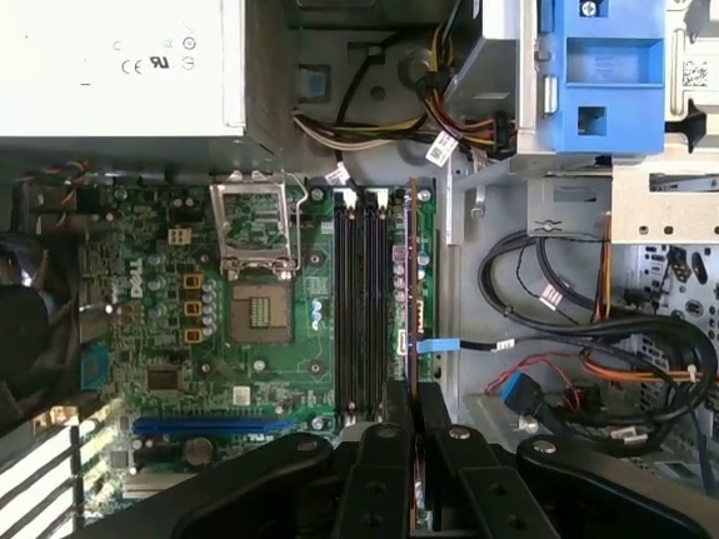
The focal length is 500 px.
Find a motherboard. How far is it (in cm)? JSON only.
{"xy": [254, 307], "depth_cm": 33.6}
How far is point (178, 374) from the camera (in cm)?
33.7
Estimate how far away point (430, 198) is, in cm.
33.7
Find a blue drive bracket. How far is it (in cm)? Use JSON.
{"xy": [604, 1], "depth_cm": 18.3}
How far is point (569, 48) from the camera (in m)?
0.187
